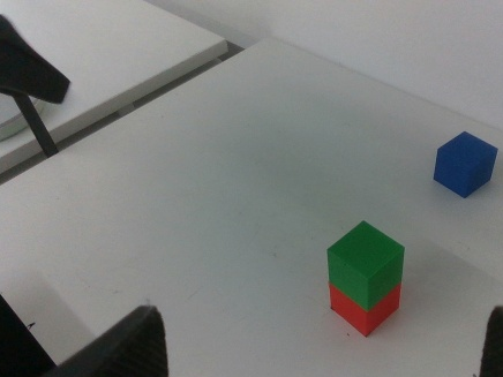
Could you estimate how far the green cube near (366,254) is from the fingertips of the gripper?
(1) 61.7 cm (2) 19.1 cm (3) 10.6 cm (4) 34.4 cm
4
